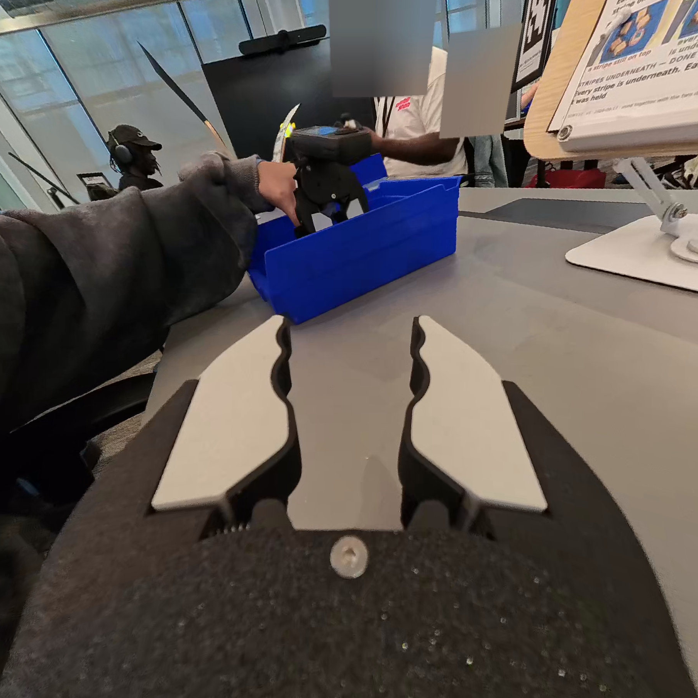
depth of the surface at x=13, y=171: 3.486 metres
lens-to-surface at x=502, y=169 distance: 1.218 metres
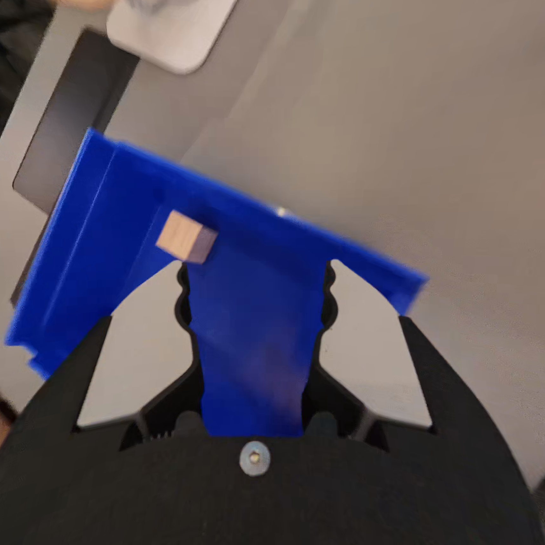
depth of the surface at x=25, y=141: 0.367 metres
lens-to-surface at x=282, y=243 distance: 0.269 metres
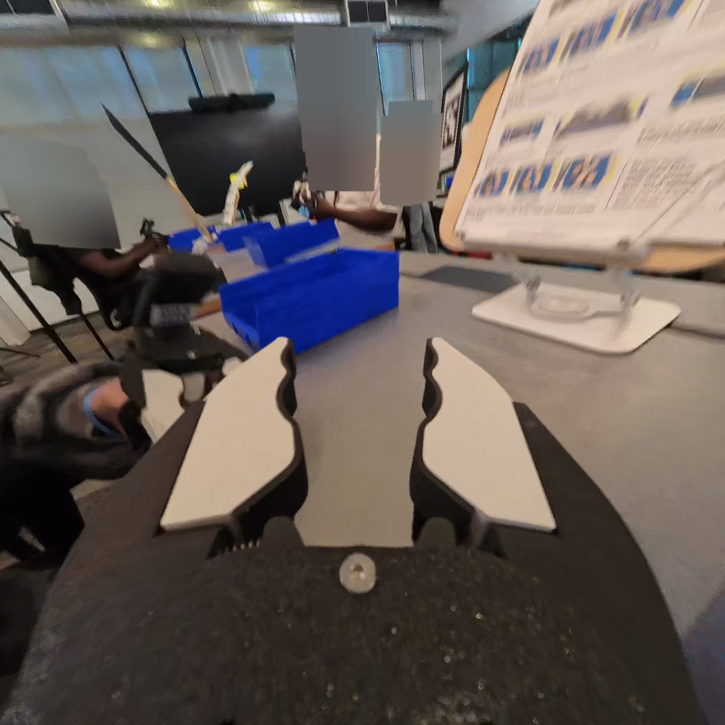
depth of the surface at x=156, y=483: 0.067 metres
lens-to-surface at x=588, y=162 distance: 0.320 metres
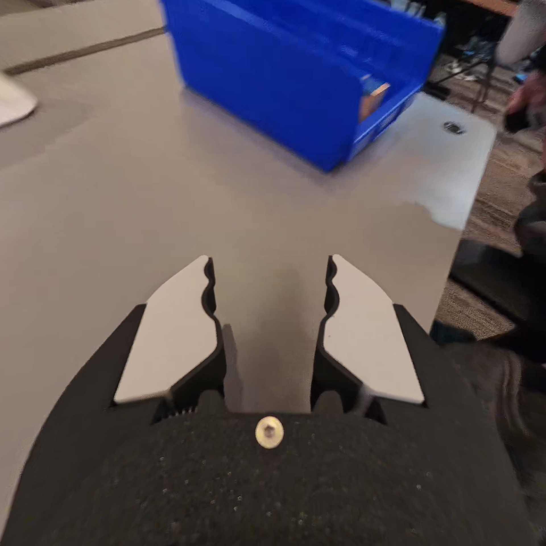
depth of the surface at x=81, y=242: 0.201 metres
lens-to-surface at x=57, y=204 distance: 0.216 metres
